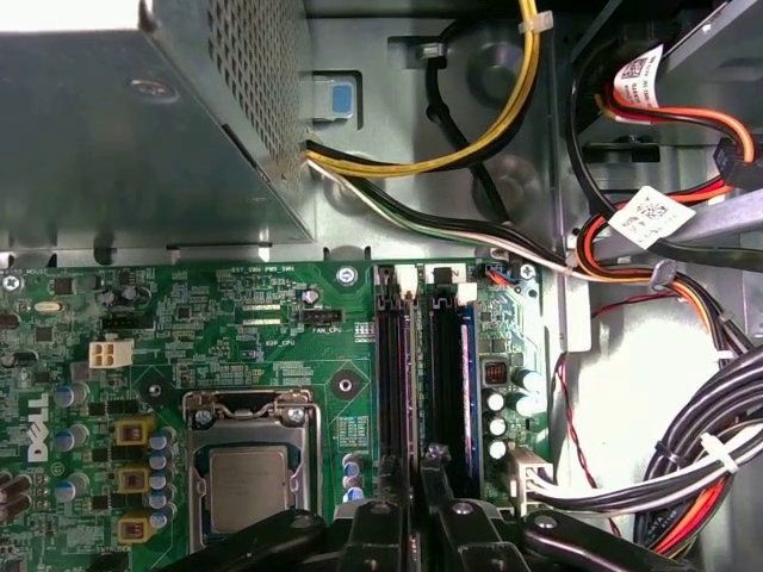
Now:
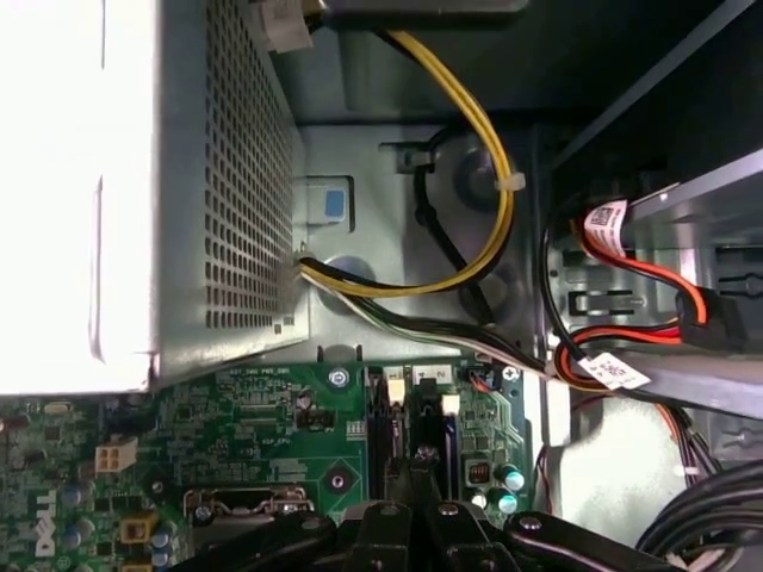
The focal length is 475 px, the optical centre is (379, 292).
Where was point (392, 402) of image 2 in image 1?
[404, 294]
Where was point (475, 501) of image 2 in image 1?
[492, 403]
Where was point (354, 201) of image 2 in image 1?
[362, 97]
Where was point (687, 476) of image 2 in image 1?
[720, 360]
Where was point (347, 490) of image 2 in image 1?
[355, 394]
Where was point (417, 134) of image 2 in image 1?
[429, 27]
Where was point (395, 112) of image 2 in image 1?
[405, 4]
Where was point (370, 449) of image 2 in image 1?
[380, 350]
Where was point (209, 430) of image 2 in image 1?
[209, 331]
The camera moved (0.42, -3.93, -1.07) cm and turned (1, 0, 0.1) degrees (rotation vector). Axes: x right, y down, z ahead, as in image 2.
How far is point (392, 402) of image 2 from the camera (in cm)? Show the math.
Same point in image 1: (404, 294)
Lens distortion: small
Without the rotation = (404, 294) rotated by (-1, 0, -0.1) degrees = (404, 302)
Parallax in y = 302 − 402 = -100 px
Pixels from centre = 302 − 292 = 10 px
Depth = (focal length × move down − pixels from centre × move ahead) ÷ parallax = (475 × (-3.93) − 10 × (-1.07)) ÷ (-100) = (-1866.75 − (-10.7)) ÷ (-100) = -1856.05 ÷ (-100) = 18.6 cm
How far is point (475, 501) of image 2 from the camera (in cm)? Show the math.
Same point in image 1: (492, 403)
Lens distortion: small
Without the rotation = (492, 403) rotated by (-1, 0, -0.1) degrees = (493, 412)
Parallax in y = 412 − 501 = -89 px
Pixels from centre = 412 − 292 = 120 px
Depth = (focal length × move down − pixels from centre × move ahead) ÷ parallax = (475 × (-3.93) − 120 × (-1.07)) ÷ (-89) = (-1866.75 − (-128.4)) ÷ (-89) = -1738.35 ÷ (-89) = 19.5 cm
